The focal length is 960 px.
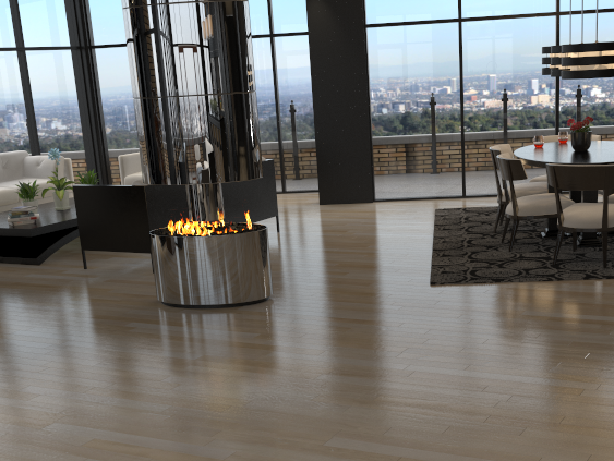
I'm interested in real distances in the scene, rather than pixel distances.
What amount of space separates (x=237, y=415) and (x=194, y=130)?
2.61m

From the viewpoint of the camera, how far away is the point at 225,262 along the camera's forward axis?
22.6 feet

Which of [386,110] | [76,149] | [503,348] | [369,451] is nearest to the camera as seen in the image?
[369,451]

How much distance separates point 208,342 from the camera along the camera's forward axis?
6072 millimetres

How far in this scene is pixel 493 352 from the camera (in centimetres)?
544

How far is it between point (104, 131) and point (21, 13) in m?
1.84

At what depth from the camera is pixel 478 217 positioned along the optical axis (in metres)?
10.1

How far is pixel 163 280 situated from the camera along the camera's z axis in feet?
23.2

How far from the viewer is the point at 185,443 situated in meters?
4.40

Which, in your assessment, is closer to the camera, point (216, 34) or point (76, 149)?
point (216, 34)

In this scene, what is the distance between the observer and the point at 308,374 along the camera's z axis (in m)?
5.28

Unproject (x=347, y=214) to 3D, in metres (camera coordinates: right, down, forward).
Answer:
(0.46, -0.18, 11.02)

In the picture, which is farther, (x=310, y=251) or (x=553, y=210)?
(x=310, y=251)

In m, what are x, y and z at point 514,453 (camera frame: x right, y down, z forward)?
(0.88, 0.95, 3.99)

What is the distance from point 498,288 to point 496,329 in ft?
3.67

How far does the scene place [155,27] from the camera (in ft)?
22.0

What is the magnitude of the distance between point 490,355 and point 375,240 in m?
3.95

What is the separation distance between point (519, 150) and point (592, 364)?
4177 millimetres

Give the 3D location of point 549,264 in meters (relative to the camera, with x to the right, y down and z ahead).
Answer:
(1.92, 0.27, 7.60)

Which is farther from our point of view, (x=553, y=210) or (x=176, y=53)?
(x=553, y=210)

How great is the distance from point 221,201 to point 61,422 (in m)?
2.64

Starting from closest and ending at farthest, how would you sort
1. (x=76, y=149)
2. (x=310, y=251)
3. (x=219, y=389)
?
1. (x=219, y=389)
2. (x=310, y=251)
3. (x=76, y=149)

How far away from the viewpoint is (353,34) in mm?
11490
